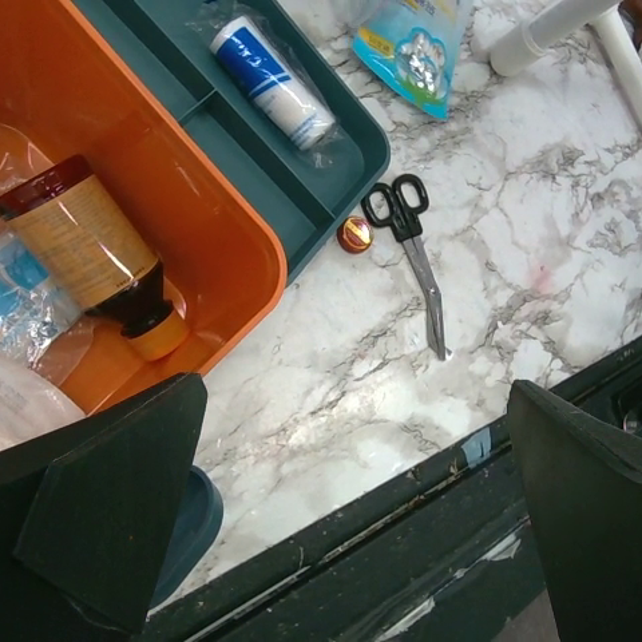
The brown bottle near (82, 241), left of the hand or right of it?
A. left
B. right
A.
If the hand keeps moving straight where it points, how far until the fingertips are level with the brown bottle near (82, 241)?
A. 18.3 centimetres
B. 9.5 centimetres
B.
